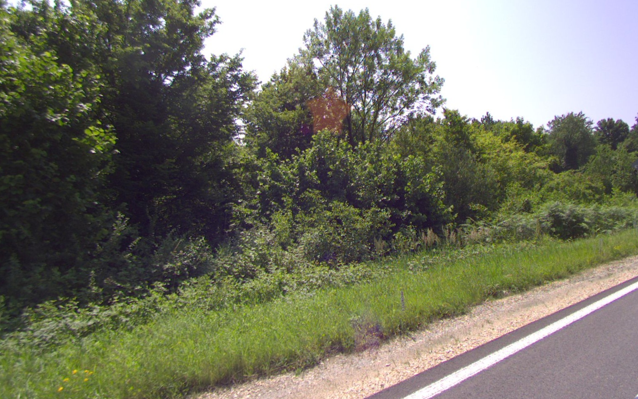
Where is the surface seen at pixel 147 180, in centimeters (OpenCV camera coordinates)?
(-437, -47, 1055)

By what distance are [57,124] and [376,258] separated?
7.07 m

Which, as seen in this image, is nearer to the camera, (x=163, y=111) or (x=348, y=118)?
(x=163, y=111)

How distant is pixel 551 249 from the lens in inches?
410

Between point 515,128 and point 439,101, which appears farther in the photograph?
point 515,128

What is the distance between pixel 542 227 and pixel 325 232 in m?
7.11

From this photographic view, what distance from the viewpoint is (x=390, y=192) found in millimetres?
13191

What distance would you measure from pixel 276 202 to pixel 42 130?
755cm

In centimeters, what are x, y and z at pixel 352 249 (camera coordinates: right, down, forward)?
(86, 124, 1087)

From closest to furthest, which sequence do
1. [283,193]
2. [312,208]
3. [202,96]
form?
[202,96] → [312,208] → [283,193]

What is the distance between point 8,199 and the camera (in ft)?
21.6

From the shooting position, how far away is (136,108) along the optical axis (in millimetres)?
11813

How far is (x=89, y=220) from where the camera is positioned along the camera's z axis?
7612 mm

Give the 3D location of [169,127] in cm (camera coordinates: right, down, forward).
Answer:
(-474, -220, 1318)

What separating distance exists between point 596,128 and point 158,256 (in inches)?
3100

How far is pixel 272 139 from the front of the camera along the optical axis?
1822 centimetres

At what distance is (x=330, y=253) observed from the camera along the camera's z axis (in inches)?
406

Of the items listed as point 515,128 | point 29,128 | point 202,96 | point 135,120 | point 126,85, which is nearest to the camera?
point 29,128

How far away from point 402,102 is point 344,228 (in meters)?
13.9

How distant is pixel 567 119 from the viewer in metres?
68.1

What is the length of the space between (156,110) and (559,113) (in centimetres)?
7448

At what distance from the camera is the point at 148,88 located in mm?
11802

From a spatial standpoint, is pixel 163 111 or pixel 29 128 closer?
pixel 29 128
